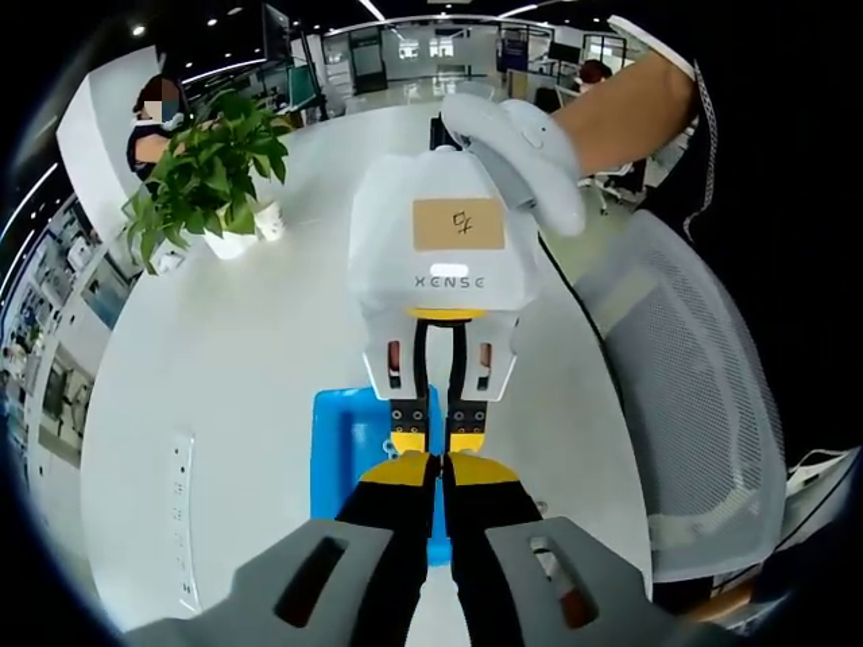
To get rid of the potted plant with a single half-width crop, which side should I cut away, right or left?
left
Hooking the potted plant and towing it rightward across the picture would take it which way, away from the centre or toward the centre?
toward the centre
